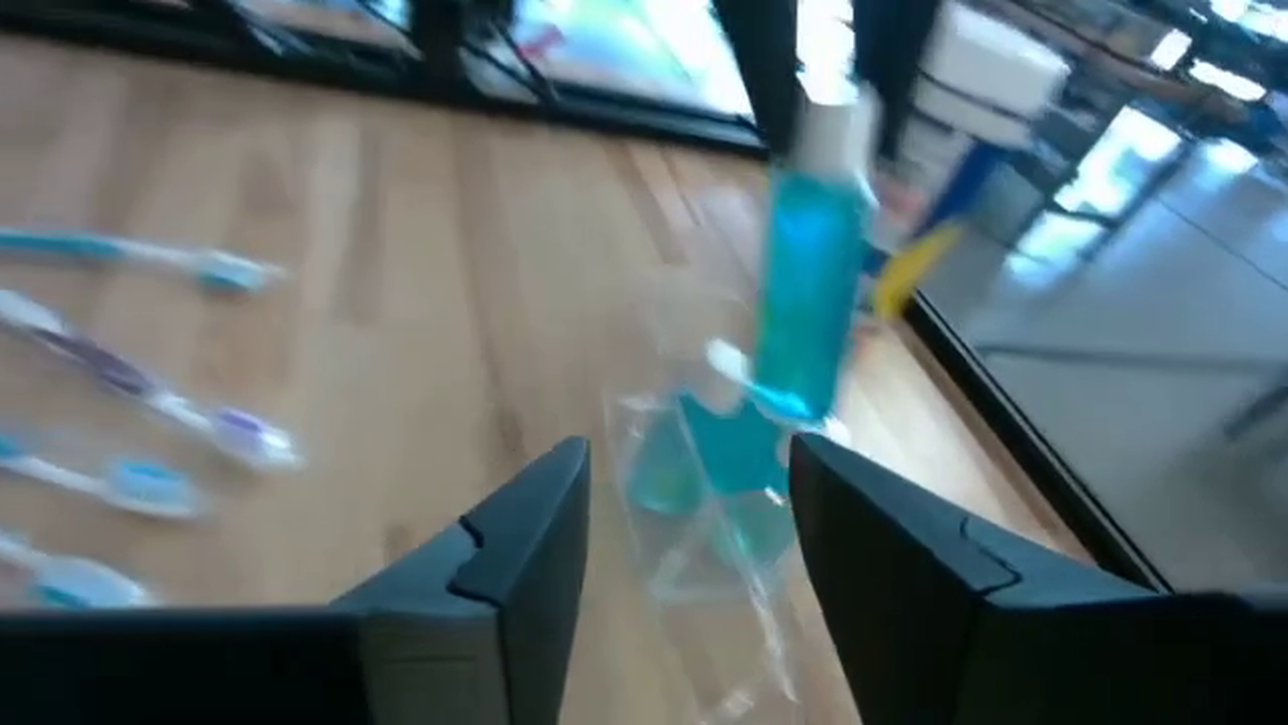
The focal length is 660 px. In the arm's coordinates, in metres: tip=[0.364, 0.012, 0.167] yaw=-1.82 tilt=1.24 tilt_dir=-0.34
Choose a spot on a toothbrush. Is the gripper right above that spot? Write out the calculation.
Toothbrush: pixel (256, 444)
Spot straight below the gripper: below the picture
Gap right in the picture ≈ -0.136 m
Gap up in the picture ≈ 0.112 m
Picture right, in the arm's axes = (cos(yaw), sin(yaw)) = (cos(-1.82), sin(-1.82)) = (-0.247, -0.969)
Picture up, in the arm's axes = (-sin(yaw), cos(yaw)) = (0.969, -0.247)
Move = gap right · picture right + gap up · picture up = -0.136 · (-0.247, -0.969) + 0.112 · (0.969, -0.247) = (0.142, 0.104) m
New position = tip + move = (0.364, 0.012) + (0.142, 0.104) = (0.506, 0.116) m
Distance to move = √(0.142² + 0.104²) = 0.176 m
Lined up (within 0.02 m)? 0.176 ≥ 0.02, so no
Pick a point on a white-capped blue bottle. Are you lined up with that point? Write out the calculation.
White-capped blue bottle: pixel (820, 202)
Spot straight below the gripper: below the picture
Gap right in the picture ≈ 0.031 m
Gap up in the picture ≈ 0.079 m
Picture right, in the arm's axes = (cos(yaw), sin(yaw)) = (cos(-1.82), sin(-1.82)) = (-0.247, -0.969)
Picture up, in the arm's axes = (-sin(yaw), cos(yaw)) = (0.969, -0.247)
Move = gap right · picture right + gap up · picture up = 0.031 · (-0.247, -0.969) + 0.079 · (0.969, -0.247) = (0.069, -0.050) m
New position = tip + move = (0.364, 0.012) + (0.069, -0.050) = (0.433, -0.038) m
Distance to move = √(0.069² + (-0.050)²) = 0.085 m
Lined up (within 0.02 m)? 0.085 ≥ 0.02, so no
